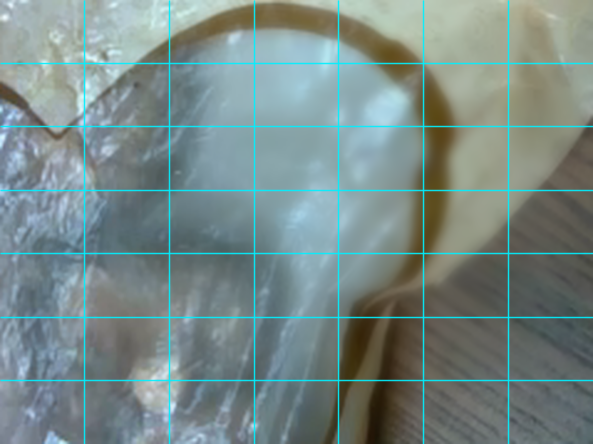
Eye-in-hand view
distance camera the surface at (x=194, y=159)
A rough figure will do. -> about 6 inches
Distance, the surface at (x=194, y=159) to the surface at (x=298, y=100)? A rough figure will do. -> about 1 inch
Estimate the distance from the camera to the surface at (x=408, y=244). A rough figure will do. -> about 5 inches
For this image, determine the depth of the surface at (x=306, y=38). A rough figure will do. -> about 6 inches
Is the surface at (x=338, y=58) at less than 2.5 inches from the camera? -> no
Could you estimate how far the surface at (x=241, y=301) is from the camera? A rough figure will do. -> about 6 inches
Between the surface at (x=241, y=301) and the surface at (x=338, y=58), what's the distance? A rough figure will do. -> about 2 inches
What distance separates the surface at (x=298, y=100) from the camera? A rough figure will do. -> about 6 inches
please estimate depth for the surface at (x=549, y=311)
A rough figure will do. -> about 6 inches
